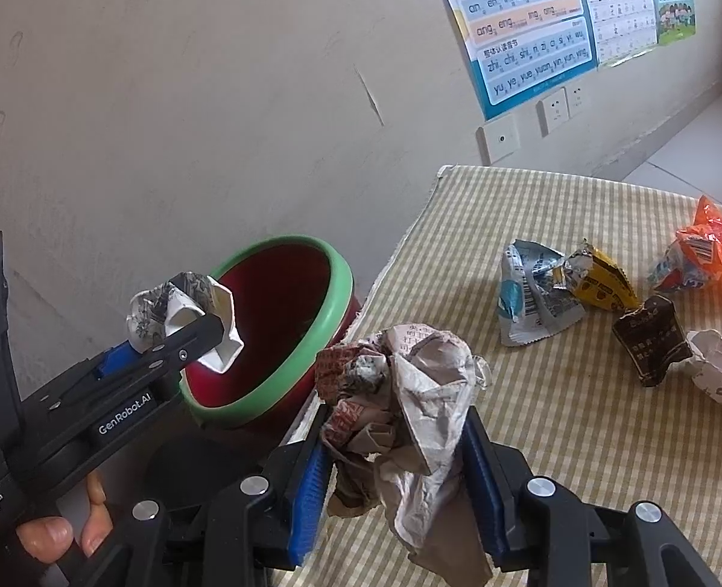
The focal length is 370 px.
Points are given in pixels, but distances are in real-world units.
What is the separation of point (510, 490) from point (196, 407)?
362 millimetres

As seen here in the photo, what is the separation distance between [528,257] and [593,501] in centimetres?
19.3

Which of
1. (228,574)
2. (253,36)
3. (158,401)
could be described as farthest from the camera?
(253,36)

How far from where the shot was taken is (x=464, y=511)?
0.084 meters

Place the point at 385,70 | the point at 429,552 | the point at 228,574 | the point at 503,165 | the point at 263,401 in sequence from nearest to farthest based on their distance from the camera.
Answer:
the point at 228,574, the point at 429,552, the point at 263,401, the point at 385,70, the point at 503,165

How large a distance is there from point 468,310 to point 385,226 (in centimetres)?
37.5

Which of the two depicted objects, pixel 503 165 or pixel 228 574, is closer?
pixel 228 574

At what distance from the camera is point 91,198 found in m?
0.407

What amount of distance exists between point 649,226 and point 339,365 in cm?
34.0

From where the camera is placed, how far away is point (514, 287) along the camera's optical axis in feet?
0.870

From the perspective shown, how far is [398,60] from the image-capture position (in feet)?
1.615

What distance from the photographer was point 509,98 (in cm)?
60.6

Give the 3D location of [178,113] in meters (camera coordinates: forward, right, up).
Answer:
(0.409, -0.245, 0.242)

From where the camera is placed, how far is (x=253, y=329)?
534mm

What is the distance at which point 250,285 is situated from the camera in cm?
50.7

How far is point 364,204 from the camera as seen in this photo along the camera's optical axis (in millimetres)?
616

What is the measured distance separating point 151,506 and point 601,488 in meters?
0.246

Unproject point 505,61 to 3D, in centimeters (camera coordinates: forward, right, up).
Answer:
(55.5, 25.3, 43.9)

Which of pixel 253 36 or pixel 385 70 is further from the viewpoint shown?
pixel 385 70

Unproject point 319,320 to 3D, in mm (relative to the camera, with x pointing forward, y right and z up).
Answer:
(332, -37, -24)

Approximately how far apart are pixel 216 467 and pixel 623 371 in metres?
0.343

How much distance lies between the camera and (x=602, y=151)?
797mm

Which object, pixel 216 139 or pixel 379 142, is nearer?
pixel 216 139
